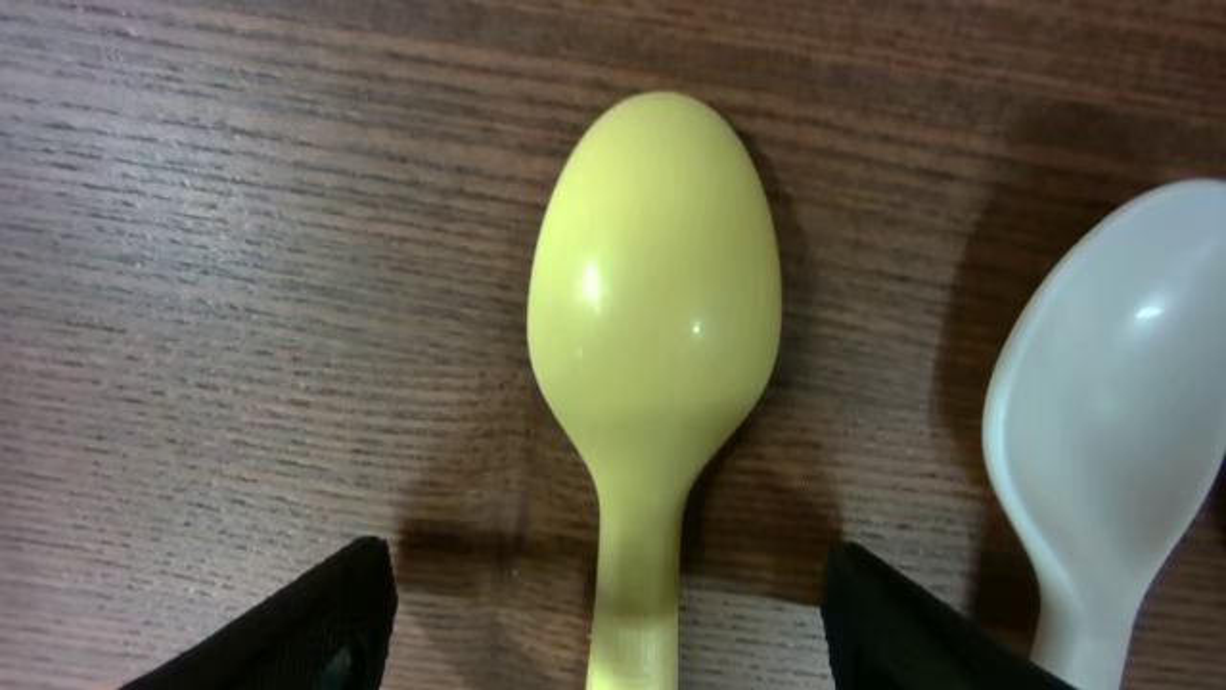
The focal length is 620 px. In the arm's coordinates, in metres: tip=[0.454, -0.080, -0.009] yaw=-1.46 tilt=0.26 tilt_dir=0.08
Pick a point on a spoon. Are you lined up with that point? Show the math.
Spoon: at (654, 294)
Spot straight below the gripper: (605, 570)
Error right in the picture ~ 0.007 m
Error up in the picture ~ 0.043 m
Picture right, in the arm's axes = (cos(yaw), sin(yaw)) = (cos(-1.46), sin(-1.46)) = (0.111, -0.994)
Picture up, in the arm's axes = (-sin(yaw), cos(yaw)) = (0.994, 0.111)
Move = error right * picture right + error up * picture up = 0.007 * (0.111, -0.994) + 0.043 * (0.994, 0.111) = (0.044, -0.002) m
Goal = tip + move = (0.454, -0.080) + (0.044, -0.002) = (0.498, -0.082) m
Length of the move = sqrt(0.044**2 + (-0.002)**2) = 0.044 m
Lined up (within 0.02 m)? 0.044 >= 0.02, so no
